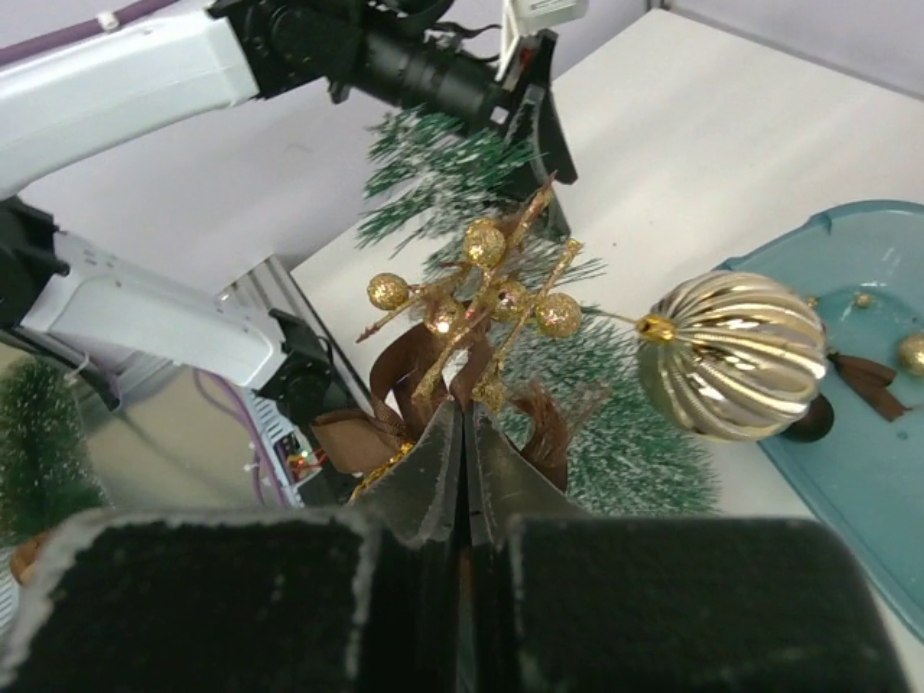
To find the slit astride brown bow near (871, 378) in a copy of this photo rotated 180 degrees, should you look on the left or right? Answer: Left
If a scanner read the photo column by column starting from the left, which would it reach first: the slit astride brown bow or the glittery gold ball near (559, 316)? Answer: The glittery gold ball
